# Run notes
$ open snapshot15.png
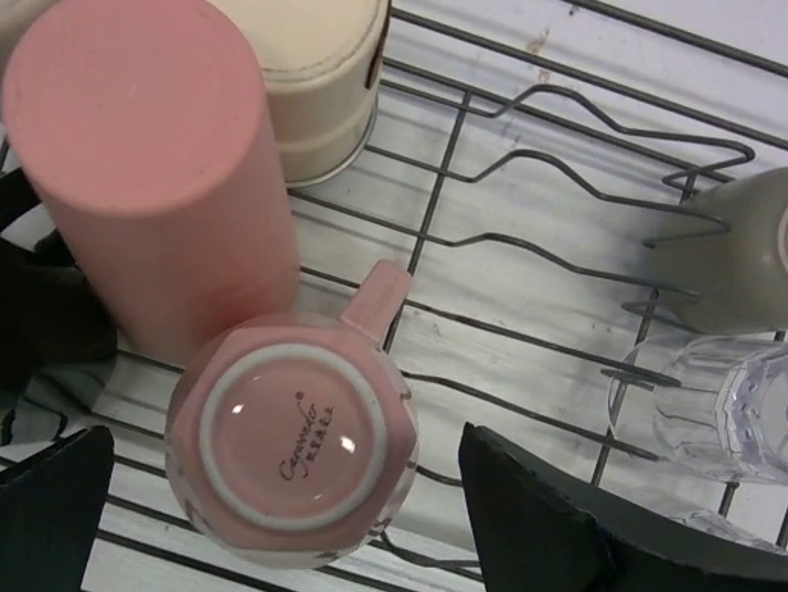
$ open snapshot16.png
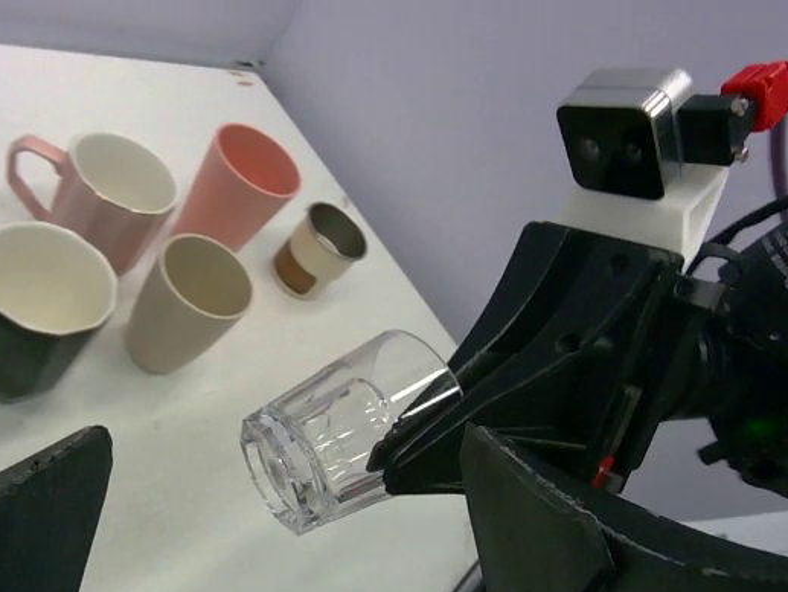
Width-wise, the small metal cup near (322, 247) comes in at 0.069m.
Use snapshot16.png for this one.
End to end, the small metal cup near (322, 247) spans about 0.104m.
